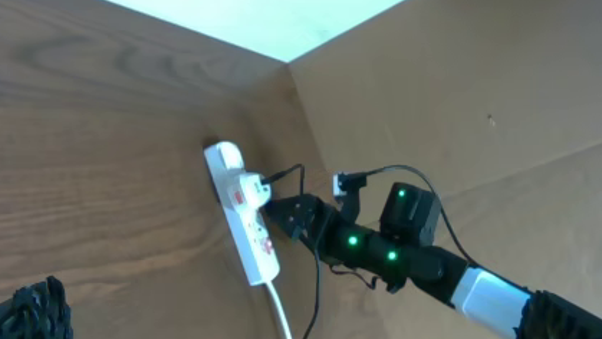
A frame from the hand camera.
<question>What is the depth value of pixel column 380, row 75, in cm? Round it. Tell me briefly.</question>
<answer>The range from the camera to pixel column 380, row 75 is 98 centimetres.</answer>
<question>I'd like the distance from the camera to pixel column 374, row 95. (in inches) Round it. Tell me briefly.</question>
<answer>The range from the camera to pixel column 374, row 95 is 39 inches.</answer>
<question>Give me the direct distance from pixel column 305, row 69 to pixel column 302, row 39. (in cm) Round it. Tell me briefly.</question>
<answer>The Euclidean distance from pixel column 305, row 69 to pixel column 302, row 39 measures 10 centimetres.</answer>
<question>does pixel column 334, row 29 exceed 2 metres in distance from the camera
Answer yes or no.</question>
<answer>no</answer>
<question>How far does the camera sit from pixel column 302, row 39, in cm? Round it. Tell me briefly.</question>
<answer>The range from the camera to pixel column 302, row 39 is 97 centimetres.</answer>
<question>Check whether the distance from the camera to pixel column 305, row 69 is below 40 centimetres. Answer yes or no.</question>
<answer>no</answer>
